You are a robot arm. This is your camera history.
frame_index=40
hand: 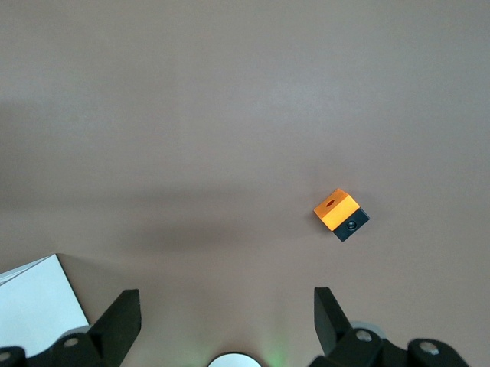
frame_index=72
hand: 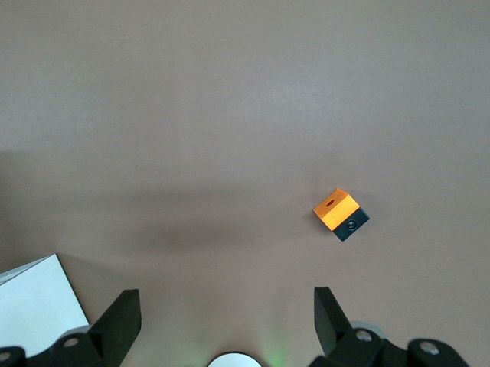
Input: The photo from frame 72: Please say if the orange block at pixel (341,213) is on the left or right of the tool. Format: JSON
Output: {"estimate": "right"}
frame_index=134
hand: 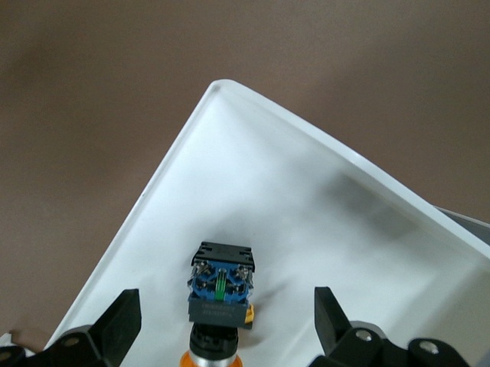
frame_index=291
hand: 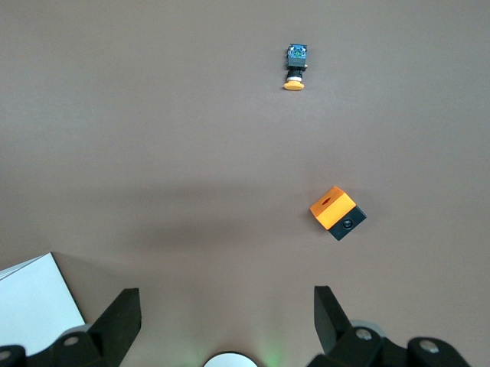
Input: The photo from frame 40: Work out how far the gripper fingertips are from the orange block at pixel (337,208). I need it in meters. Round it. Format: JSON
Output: {"estimate_m": 0.44}
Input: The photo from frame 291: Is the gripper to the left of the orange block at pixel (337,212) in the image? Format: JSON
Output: {"estimate": true}
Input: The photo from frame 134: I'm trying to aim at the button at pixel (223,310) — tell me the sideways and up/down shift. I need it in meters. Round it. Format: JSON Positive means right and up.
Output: {"right_m": 0.00, "up_m": -0.01}
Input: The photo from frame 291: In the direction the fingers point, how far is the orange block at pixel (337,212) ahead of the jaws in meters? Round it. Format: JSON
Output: {"estimate_m": 0.38}
